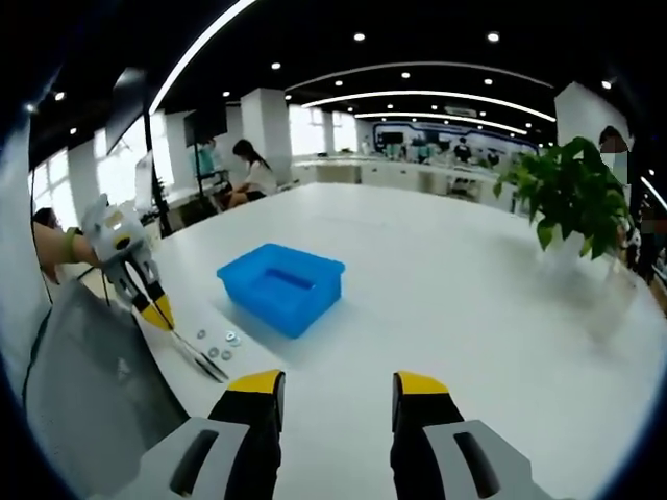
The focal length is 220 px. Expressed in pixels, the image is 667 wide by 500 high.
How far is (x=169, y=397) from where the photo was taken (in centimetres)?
17.3

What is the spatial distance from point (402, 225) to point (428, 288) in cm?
30.0

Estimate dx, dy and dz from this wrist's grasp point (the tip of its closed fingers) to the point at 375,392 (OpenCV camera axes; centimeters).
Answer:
(3.6, 6.4, 6.8)

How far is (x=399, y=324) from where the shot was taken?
0.276m

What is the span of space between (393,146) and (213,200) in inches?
188.27

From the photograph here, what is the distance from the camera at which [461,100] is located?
11.312 ft

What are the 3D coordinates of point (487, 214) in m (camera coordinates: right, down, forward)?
(0.614, -0.216, 0.725)

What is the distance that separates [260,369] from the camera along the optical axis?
21.9cm

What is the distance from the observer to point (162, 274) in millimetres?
408

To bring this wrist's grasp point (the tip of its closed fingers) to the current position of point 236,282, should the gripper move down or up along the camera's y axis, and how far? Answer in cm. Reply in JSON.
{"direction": "up", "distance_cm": 4.0}

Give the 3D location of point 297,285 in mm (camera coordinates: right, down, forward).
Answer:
(-63, 31, 354)

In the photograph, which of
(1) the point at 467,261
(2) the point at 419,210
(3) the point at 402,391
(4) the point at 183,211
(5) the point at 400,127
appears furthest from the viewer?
(5) the point at 400,127

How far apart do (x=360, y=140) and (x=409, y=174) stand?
3.785m

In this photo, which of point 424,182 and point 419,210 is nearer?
point 419,210

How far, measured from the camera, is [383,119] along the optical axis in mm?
4896

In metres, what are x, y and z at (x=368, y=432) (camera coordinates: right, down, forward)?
(0.029, 0.149, 0.155)

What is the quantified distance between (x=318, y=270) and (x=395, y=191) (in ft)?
2.800

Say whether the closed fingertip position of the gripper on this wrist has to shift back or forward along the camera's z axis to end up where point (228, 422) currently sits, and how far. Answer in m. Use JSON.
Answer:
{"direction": "back", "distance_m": 0.071}

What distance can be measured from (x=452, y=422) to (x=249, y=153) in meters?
2.351

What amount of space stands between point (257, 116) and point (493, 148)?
5188 mm

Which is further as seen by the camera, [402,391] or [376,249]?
[376,249]

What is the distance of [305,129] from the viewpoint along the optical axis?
486.6 centimetres

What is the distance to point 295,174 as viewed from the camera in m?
3.382

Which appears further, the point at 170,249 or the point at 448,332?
the point at 170,249

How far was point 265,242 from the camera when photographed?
20.71 inches

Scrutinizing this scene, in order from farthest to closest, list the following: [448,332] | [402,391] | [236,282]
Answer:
[236,282]
[448,332]
[402,391]

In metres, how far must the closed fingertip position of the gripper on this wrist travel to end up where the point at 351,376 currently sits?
0.103
